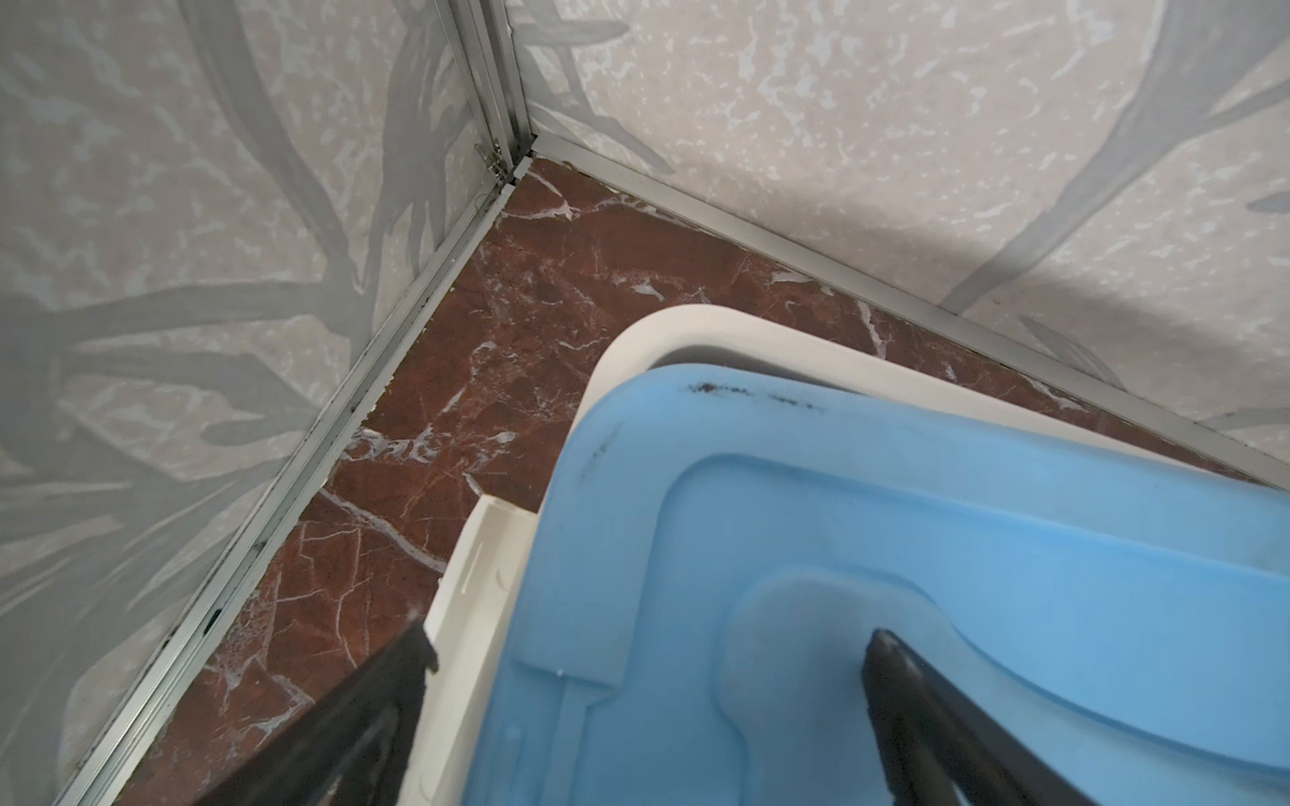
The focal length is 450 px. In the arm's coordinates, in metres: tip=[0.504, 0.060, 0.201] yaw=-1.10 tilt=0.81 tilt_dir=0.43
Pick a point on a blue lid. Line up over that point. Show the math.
Blue lid: at (908, 522)
Where the gripper would land: (638, 663)
Error right in the picture ~ 0.064 m
Error up in the picture ~ 0.027 m
Picture right, in the arm's axes = (cos(yaw), sin(yaw)) = (cos(-1.10), sin(-1.10)) = (0.454, -0.891)
Picture up, in the arm's axes = (-sin(yaw), cos(yaw)) = (0.891, 0.454)
Move = error right * picture right + error up * picture up = 0.064 * (0.454, -0.891) + 0.027 * (0.891, 0.454) = (0.053, -0.045) m
Target = tip + move = (0.504, 0.060) + (0.053, -0.045) = (0.557, 0.015) m
Distance to move = sqrt(0.053**2 + (-0.045)**2) = 0.070 m
Already lined up (within 0.02 m)? 0.070 >= 0.02, so no
